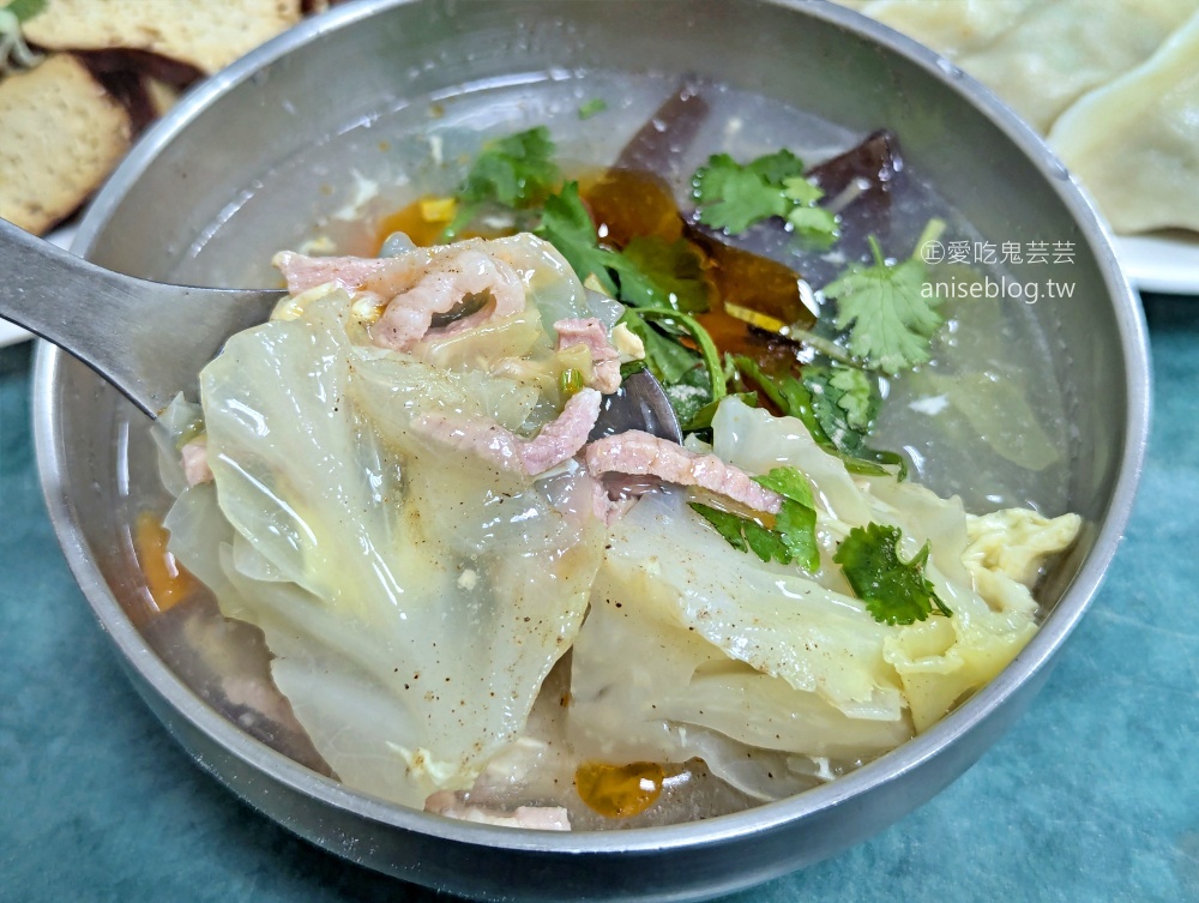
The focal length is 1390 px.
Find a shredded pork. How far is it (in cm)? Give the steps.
Pixel: (413, 288)
Endpoints: (283, 276), (523, 293)
Apparent span = sqrt((523 - 283)**2 + (293 - 276)**2) = 241 px
Actual span ~ 3.8 cm
Distance = focal length * actual span / apparent span = 1390 * 3.8 / 241 = 21.9 cm
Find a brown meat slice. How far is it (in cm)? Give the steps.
Pixel: (676, 468)
Endpoints: (590, 444), (782, 497)
Apparent span = sqrt((782 - 590)**2 + (497 - 444)**2) = 199 px
Actual span ~ 3.0 cm
Distance = focal length * actual span / apparent span = 1390 * 3.0 / 199 = 21.0 cm
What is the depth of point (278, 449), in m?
0.199
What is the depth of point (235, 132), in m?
0.280
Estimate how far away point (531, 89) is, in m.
0.311
